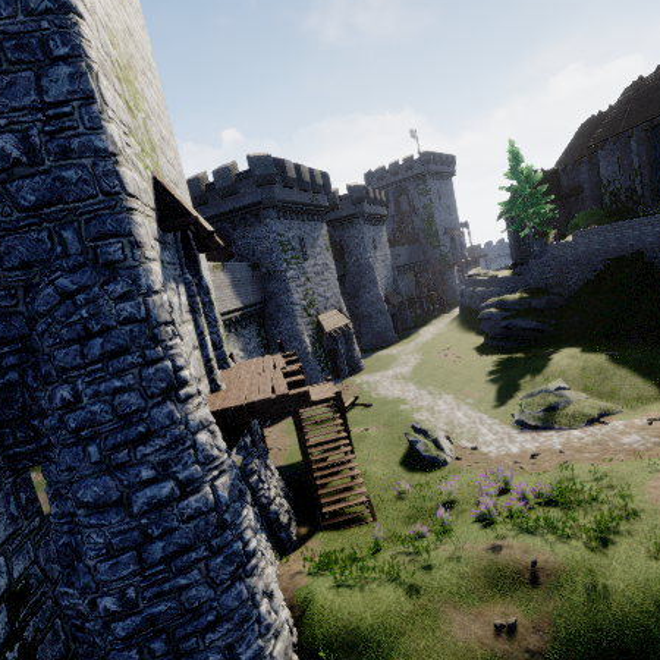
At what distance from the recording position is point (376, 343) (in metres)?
50.9

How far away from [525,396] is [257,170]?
21256 millimetres

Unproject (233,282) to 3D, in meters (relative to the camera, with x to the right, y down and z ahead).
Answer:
(-5.50, -2.68, 27.06)

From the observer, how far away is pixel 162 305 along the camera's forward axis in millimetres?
8022

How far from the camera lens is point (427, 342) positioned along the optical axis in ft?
156

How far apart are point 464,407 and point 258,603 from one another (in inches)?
773

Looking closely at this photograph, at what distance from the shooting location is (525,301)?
37617mm

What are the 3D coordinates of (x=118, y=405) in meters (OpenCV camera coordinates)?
(-3.34, 1.20, 7.34)

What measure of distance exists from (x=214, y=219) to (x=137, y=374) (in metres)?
27.7

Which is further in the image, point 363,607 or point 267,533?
point 267,533

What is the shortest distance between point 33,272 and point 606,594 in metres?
12.3

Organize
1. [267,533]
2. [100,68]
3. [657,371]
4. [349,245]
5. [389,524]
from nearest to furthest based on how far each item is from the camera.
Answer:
[100,68]
[267,533]
[389,524]
[657,371]
[349,245]

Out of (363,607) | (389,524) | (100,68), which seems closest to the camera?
(100,68)

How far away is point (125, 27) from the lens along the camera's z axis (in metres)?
11.7

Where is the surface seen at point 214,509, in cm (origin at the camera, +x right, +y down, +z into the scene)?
(-195, 305, 779)

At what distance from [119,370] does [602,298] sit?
31.5 m

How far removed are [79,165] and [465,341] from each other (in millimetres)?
40289

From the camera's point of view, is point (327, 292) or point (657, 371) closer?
point (657, 371)

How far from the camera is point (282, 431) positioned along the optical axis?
27.3 meters

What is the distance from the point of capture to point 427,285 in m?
66.6

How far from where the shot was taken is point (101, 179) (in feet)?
24.7

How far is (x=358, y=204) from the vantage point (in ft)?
163

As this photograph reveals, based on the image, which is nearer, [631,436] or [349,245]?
[631,436]
